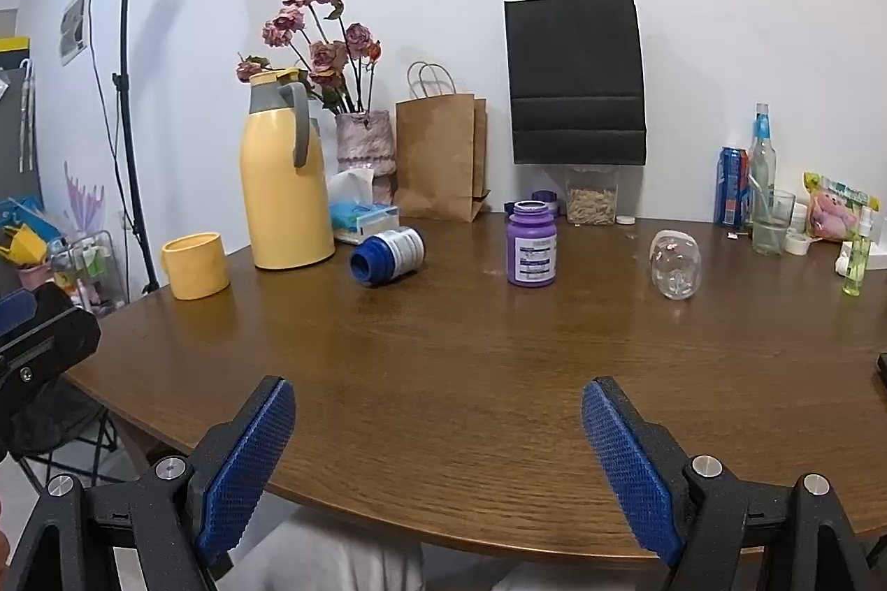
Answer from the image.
Q: Determine which object is narrower in real life: the yellow jug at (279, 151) or the purple jar.
Options: the purple jar | the yellow jug
A: the purple jar
Q: I'm trying to figure out the layout here. Is the paper bag at (439, 129) on the left or the right of the yellow jug in the photo?
Options: left | right
A: right
Q: In the picture, is the yellow jug further left or further right than the purple jar?
Options: left | right
A: left
Q: would the paper bag at (439, 129) travel farther from the camera or closer to it on its way to the yellow jug?
Options: closer | farther
A: closer
